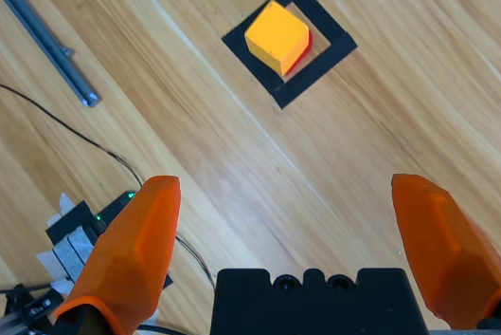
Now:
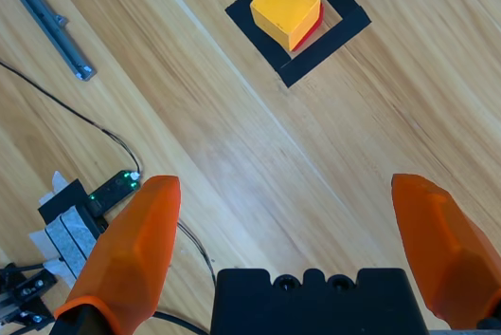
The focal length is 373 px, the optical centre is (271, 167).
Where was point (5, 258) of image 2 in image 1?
[13, 279]
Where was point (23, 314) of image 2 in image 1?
[31, 333]
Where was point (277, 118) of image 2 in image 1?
[272, 137]
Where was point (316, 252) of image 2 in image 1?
[313, 263]
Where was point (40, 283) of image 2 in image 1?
[47, 302]
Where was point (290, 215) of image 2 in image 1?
[287, 230]
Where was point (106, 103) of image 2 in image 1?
[111, 128]
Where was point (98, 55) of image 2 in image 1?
[102, 83]
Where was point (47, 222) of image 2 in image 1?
[55, 243]
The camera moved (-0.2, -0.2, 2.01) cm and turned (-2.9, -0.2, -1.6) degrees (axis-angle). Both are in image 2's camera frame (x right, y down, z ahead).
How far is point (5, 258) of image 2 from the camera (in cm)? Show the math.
Match in image 1: (13, 279)
Lens distortion: small
Corrected for the turn = (13, 279) rotated by (2.9, 0.2, 1.6) degrees = (16, 251)
Shift in x = 16 − 5 = 11 px
Pixels from centre = 16 − 271 = -255 px
Depth = (focal length × move right − pixels from centre × move ahead) / shift = (373 × (-0.2) − (-255) × 2.01) / 11 = (-74.6 − (-512.55)) / 11 = 437.95 / 11 = 39.8 cm
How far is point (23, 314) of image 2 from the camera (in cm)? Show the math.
Match in image 1: (31, 333)
Lens distortion: small
Corrected for the turn = (31, 333) rotated by (2.9, 0.2, 1.6) degrees = (34, 304)
Shift in x = 34 − 23 = 11 px
Pixels from centre = 34 − 271 = -237 px
Depth = (focal length × move right − pixels from centre × move ahead) / shift = (373 × (-0.2) − (-237) × 2.01) / 11 = (-74.6 − (-476.37)) / 11 = 401.77 / 11 = 36.5 cm
